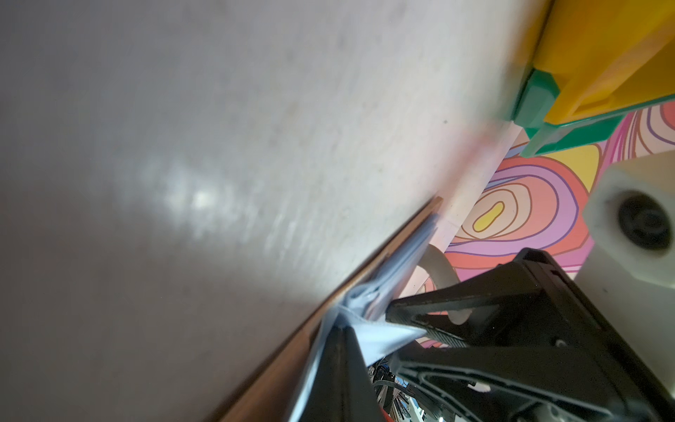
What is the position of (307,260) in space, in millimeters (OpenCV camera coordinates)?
(-7, 11, 51)

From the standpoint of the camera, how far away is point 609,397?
0.09 meters

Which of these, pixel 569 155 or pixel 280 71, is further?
pixel 569 155

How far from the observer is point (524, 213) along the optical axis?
0.57 metres

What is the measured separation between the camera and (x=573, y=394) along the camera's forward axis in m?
0.10

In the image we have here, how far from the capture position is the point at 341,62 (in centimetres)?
3.0

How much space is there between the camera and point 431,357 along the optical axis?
4.66 inches

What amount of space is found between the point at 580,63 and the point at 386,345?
149 millimetres

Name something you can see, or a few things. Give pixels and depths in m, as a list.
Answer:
- bluish sleeve page (386, 337): 0.117 m

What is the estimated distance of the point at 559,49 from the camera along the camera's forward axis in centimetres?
12.1

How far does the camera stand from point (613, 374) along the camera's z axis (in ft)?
0.33

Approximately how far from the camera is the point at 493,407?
0.13m

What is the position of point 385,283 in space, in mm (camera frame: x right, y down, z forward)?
(23, 35, 118)

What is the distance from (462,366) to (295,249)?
0.372 feet

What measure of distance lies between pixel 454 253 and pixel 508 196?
192 millimetres

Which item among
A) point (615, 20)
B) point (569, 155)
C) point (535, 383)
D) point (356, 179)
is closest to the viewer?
point (356, 179)

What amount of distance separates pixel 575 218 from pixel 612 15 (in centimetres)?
62.8
